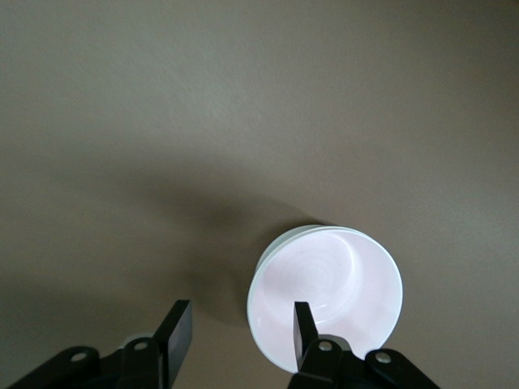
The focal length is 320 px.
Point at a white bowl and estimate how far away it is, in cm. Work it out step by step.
Location: (334, 267)
Edge pixels: (247, 309), (400, 279)
Span in the image = √((400 − 247)² + (309 − 279)²) = 156 px
Actual span ≈ 12.5 cm
Depth = focal length × actual span ÷ span in the image = 320 × 12.5 ÷ 156 = 25.6 cm
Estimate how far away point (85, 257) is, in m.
0.250
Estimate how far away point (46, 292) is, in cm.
25.0
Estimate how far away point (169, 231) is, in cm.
25.7
